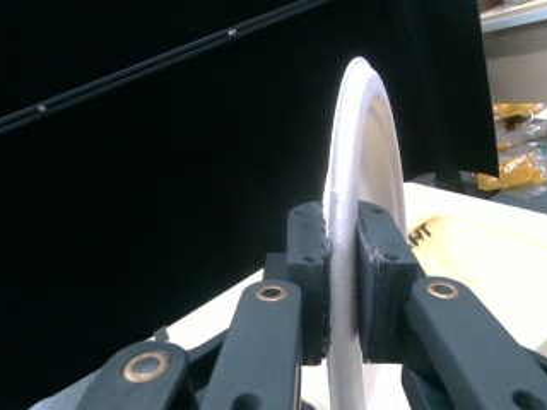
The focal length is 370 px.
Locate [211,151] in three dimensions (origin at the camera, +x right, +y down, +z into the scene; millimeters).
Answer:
(-202, -177, 1238)

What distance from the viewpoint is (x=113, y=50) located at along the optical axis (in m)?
1.089

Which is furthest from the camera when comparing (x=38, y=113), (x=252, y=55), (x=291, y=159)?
(x=291, y=159)

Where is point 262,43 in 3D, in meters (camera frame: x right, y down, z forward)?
(-0.034, -0.527, 1.214)

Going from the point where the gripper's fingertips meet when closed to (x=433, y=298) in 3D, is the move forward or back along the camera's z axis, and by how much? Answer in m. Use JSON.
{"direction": "back", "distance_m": 0.047}

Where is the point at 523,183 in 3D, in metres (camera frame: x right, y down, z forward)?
(1.152, -0.098, 1.621)

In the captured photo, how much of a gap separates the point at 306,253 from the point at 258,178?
1238 millimetres

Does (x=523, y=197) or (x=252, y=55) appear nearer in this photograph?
(x=252, y=55)

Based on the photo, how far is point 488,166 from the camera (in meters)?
1.423

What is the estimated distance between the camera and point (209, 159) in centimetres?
124.3

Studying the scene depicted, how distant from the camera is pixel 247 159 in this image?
50.51 inches

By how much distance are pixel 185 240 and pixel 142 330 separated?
1.155 feet

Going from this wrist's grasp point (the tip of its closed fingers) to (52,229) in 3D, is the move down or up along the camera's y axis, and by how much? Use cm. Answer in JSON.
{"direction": "down", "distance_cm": 6.7}

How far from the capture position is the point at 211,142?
1233mm

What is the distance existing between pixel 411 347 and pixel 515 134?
244.1 centimetres

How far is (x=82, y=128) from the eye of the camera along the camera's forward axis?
1.113 meters

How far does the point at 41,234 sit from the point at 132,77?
0.537 metres

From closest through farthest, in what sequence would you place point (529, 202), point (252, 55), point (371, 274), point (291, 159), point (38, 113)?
point (371, 274)
point (38, 113)
point (252, 55)
point (291, 159)
point (529, 202)

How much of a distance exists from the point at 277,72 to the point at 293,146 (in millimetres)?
253

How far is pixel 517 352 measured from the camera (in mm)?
50

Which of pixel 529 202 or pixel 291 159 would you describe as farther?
pixel 529 202

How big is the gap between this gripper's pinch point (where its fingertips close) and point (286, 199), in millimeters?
1255

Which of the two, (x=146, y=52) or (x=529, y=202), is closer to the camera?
(x=146, y=52)

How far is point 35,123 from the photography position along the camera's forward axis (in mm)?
1075

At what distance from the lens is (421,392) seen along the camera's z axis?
60 millimetres

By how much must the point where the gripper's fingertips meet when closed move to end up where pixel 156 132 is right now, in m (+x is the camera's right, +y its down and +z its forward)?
(-0.376, -0.231, 1.064)

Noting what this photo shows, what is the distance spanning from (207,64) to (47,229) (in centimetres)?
69.4
